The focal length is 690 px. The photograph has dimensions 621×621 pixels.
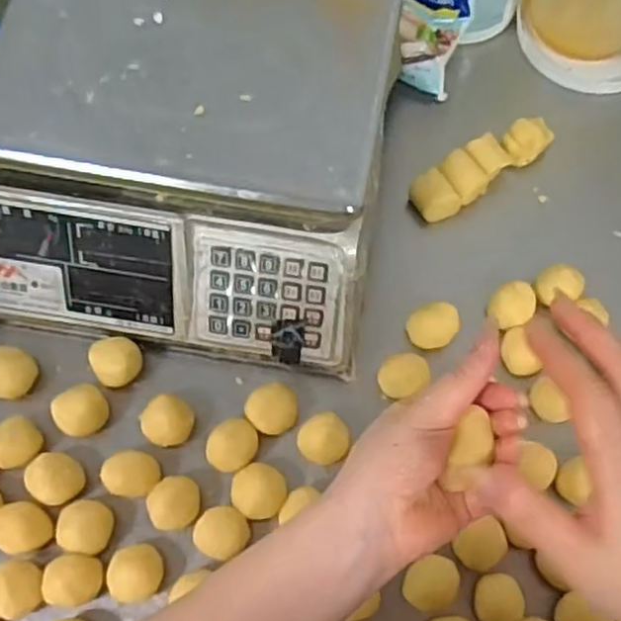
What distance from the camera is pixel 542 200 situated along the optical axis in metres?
0.675

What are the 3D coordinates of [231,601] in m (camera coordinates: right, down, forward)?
(-0.038, 0.141, 0.330)

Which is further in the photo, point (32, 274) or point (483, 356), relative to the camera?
point (32, 274)

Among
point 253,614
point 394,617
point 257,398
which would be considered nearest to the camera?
point 253,614

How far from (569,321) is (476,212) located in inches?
13.69

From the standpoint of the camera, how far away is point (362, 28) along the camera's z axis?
1.967 ft

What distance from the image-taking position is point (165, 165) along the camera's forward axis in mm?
564

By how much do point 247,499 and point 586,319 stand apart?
0.322 m

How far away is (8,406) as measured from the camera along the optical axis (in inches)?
24.64

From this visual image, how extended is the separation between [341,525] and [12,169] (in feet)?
1.342

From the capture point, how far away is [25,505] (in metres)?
0.569

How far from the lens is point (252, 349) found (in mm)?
607

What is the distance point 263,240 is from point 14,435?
0.261 metres

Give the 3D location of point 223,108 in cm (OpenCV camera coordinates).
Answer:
(-6.7, -15.9, 57.9)

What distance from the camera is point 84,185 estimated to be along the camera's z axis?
0.581 m

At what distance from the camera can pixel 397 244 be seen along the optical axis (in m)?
0.682

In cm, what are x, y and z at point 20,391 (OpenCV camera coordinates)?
(-24.8, 7.1, 62.2)

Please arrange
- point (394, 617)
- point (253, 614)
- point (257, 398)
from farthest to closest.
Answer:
point (257, 398) → point (394, 617) → point (253, 614)

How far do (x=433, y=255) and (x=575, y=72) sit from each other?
0.840 ft

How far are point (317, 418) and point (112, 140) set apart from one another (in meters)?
0.271

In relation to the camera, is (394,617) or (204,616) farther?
(394,617)

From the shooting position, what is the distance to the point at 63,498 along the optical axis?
573mm

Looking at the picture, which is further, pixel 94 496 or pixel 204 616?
pixel 94 496
